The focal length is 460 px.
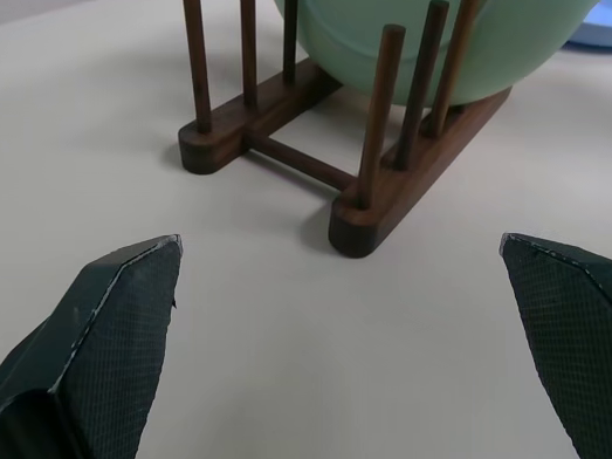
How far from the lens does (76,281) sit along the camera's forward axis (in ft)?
0.24

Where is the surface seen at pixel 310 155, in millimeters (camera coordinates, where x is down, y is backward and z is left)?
(-43, -265, -3)

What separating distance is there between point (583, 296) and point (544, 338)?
0.02 meters

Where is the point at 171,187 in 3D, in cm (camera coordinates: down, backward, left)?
(-2.1, -23.5, 6.8)

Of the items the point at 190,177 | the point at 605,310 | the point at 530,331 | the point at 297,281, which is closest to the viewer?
the point at 605,310

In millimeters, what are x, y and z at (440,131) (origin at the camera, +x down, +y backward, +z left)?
(-52, -246, -72)

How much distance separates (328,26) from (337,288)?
15.2 cm

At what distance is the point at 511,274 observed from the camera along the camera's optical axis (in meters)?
0.10

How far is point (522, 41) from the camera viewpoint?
21.0cm

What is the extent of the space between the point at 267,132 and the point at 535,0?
0.15 m

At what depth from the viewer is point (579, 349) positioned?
0.08m

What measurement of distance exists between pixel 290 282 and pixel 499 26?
0.487ft

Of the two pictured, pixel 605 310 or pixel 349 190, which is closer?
pixel 605 310

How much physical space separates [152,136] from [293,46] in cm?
9.9

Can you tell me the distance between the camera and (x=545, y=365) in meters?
0.09

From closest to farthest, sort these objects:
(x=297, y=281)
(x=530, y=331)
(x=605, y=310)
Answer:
(x=605, y=310) < (x=530, y=331) < (x=297, y=281)

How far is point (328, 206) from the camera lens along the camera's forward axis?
0.23 metres

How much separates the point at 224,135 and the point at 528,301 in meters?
0.18

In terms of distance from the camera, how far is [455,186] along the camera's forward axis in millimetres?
249

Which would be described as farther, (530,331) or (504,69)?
(504,69)

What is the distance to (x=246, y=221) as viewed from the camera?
0.22 metres

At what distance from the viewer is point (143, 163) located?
0.25 m

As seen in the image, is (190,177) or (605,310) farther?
(190,177)
